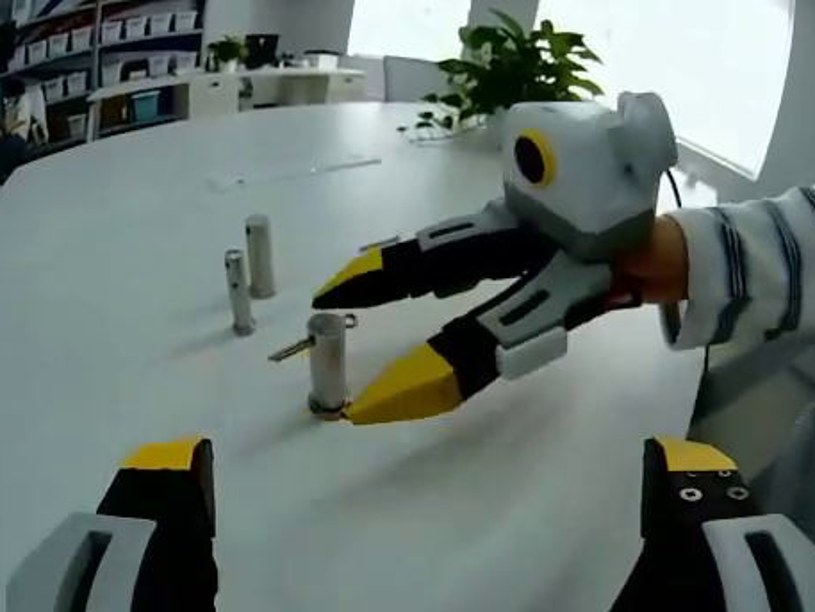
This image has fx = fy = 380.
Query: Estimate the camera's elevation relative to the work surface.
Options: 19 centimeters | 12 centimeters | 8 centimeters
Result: 19 centimeters
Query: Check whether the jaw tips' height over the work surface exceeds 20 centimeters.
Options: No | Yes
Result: No
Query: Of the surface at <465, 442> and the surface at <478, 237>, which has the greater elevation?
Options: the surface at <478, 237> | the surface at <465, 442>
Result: the surface at <478, 237>
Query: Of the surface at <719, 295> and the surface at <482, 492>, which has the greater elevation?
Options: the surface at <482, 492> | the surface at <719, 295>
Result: the surface at <719, 295>
